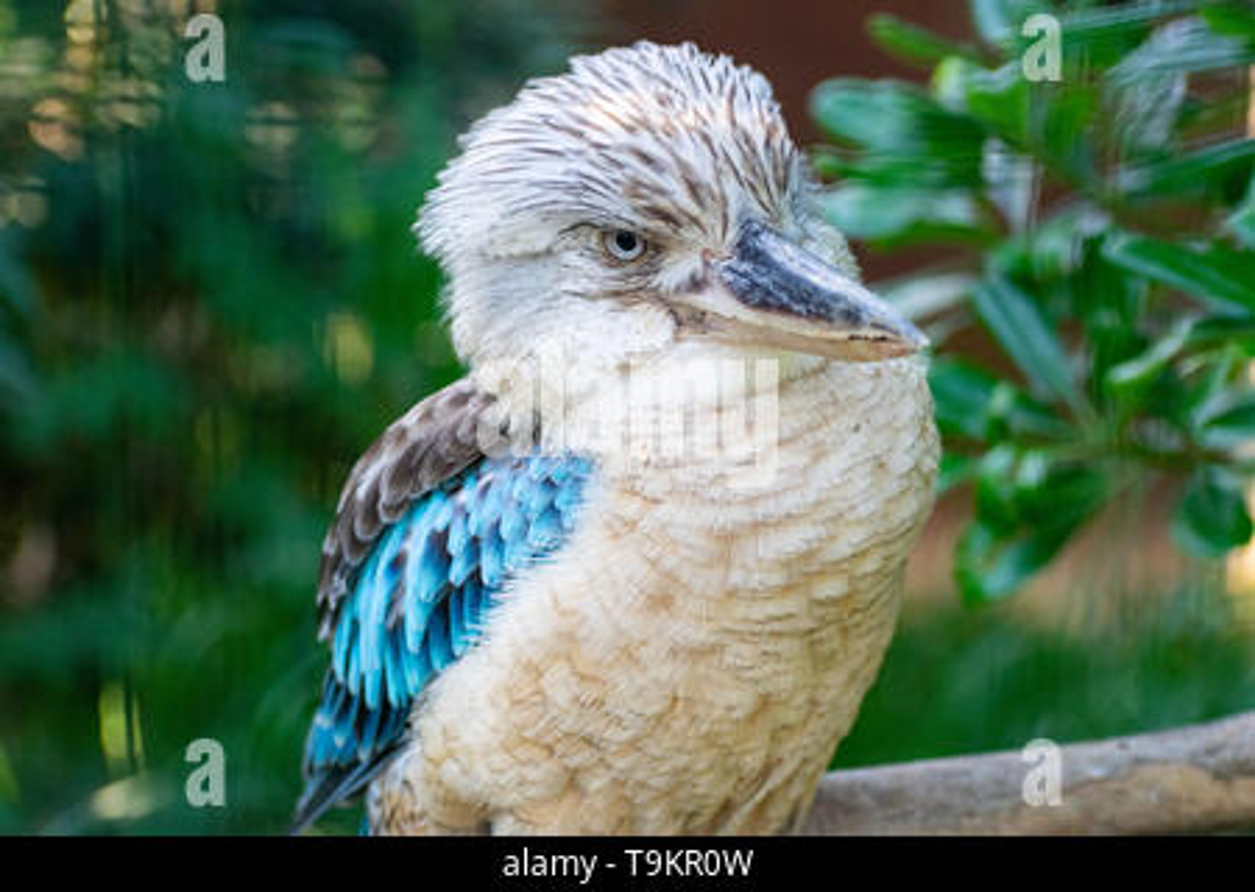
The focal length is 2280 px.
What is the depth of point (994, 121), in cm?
78.8
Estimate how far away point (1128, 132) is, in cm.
79.3
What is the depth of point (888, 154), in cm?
81.8
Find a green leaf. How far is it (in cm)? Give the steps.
Location: (899, 135)
Edges: (812, 98), (980, 168)
Apparent size = sqrt((980 - 812)^2 + (168 - 98)^2) = 182 px
Actual size: about 6.5 cm
Depth = focal length * actual size / apparent size = 2280 * 6.5 / 182 = 81.4 cm
